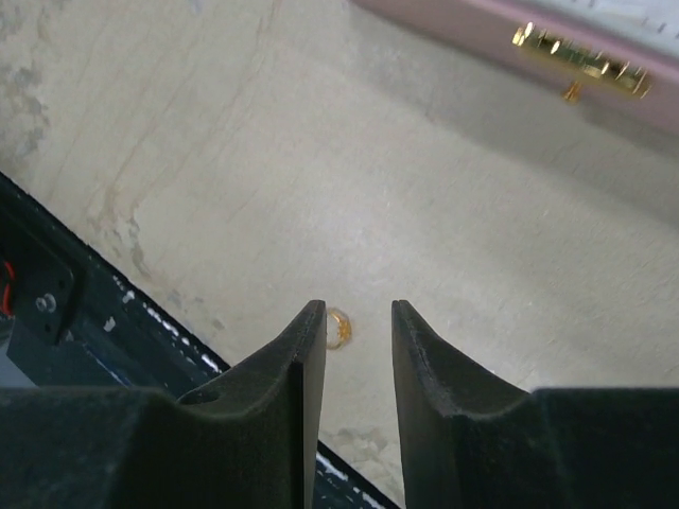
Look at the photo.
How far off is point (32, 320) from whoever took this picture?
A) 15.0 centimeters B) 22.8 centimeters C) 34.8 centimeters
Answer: C
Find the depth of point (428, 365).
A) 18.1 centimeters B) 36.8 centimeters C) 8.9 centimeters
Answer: C
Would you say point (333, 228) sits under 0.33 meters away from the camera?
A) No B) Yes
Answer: B
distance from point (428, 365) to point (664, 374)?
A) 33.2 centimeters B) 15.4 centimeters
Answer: B
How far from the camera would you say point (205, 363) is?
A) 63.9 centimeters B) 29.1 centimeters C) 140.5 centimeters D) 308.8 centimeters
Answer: B
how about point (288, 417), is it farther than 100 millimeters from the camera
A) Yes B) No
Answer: B
